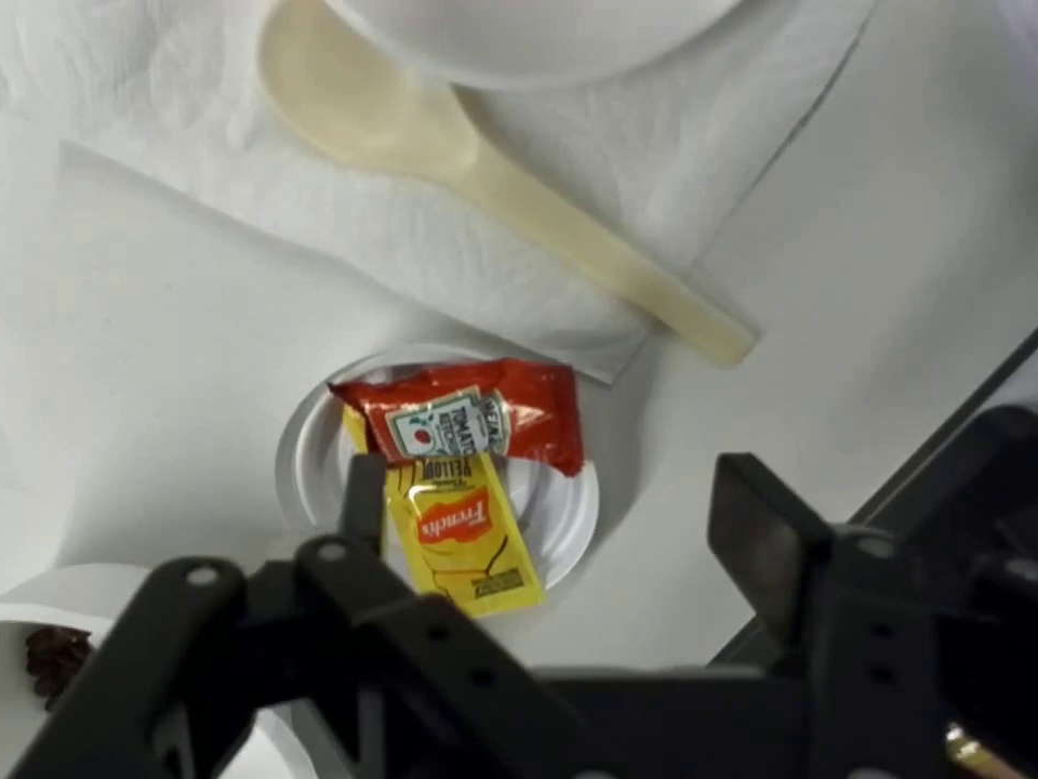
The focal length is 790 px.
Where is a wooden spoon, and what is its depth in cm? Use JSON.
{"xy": [566, 227], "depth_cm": 19.7}
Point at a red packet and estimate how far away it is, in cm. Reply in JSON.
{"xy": [539, 406], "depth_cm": 20.8}
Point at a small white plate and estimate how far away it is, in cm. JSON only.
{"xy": [570, 541], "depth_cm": 24.6}
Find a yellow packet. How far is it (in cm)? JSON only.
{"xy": [457, 531], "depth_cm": 23.2}
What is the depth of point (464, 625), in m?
0.096
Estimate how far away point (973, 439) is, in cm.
20.5
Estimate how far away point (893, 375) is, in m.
0.211
